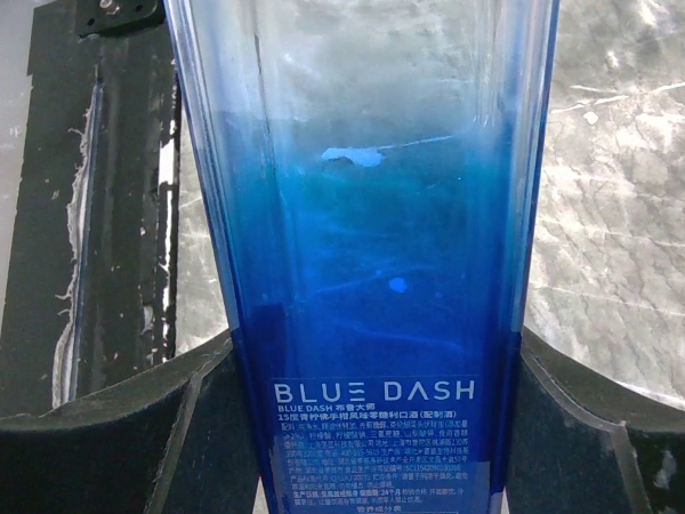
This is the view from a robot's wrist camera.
Is pixel (549, 253) in excess of 10 centimetres from the lens? (yes/no) Yes.
Say the depth of pixel (285, 249). Give it in centimetres. 9.2 centimetres.
From this vantage point, how far off is pixel (345, 138) in centimetres? 8.3 centimetres.
What is the distance between the camera and pixel (446, 368) in centimetres? 9.8 centimetres.
